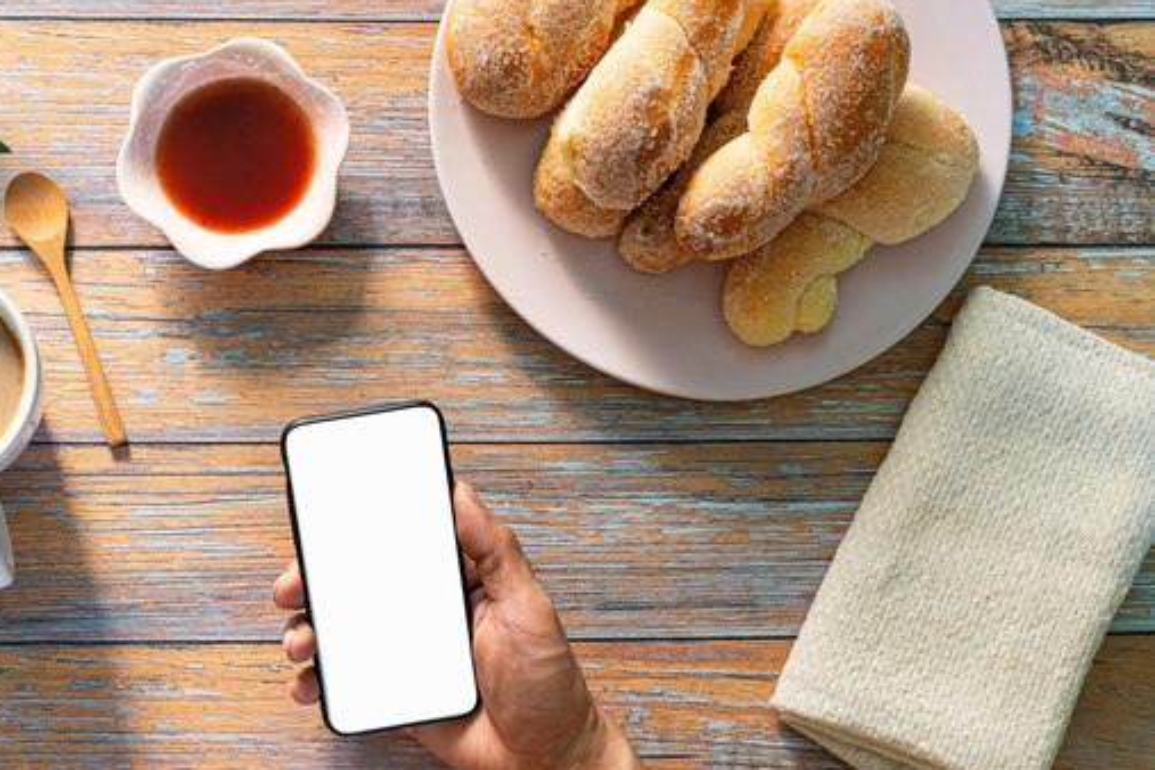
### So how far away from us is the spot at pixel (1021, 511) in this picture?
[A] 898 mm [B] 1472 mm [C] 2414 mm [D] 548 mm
[A] 898 mm

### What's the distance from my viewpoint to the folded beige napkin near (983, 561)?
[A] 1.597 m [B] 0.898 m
[B] 0.898 m

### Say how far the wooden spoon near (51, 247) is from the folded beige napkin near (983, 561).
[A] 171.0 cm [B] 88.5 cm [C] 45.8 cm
[C] 45.8 cm

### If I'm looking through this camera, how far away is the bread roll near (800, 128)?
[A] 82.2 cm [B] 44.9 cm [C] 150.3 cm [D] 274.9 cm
[A] 82.2 cm

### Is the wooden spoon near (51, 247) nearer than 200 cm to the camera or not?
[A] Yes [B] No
[A] Yes

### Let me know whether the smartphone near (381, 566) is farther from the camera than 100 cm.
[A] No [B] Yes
[A] No

